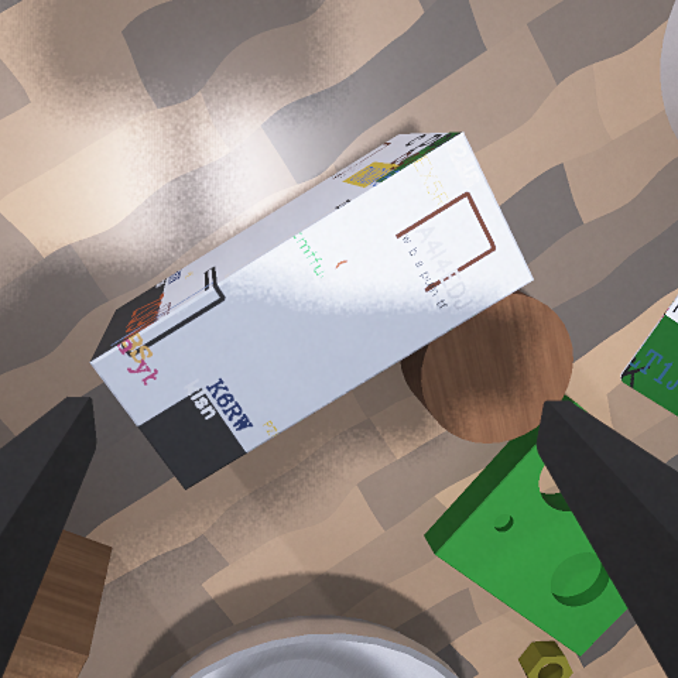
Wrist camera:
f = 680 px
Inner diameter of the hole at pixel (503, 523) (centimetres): 0.8
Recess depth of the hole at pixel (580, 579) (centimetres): 0.7
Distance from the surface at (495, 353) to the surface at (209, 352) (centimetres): 10.9
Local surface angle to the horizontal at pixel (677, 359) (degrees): 0
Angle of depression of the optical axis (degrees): 70
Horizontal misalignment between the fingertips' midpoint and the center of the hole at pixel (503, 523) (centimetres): 12.9
